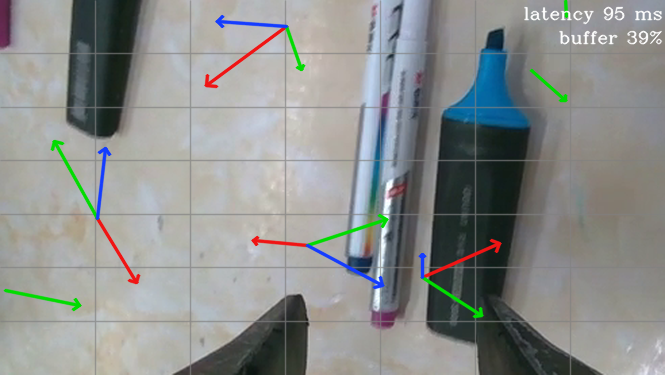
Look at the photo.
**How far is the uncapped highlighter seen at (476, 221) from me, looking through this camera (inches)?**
7.0

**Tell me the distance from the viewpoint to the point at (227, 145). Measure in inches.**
9.6

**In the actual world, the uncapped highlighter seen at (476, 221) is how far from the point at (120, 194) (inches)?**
6.9

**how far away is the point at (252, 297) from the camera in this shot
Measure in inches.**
9.8

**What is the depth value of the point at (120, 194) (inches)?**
11.0

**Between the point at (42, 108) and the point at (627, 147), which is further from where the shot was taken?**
point at (42, 108)

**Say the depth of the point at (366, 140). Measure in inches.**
7.9

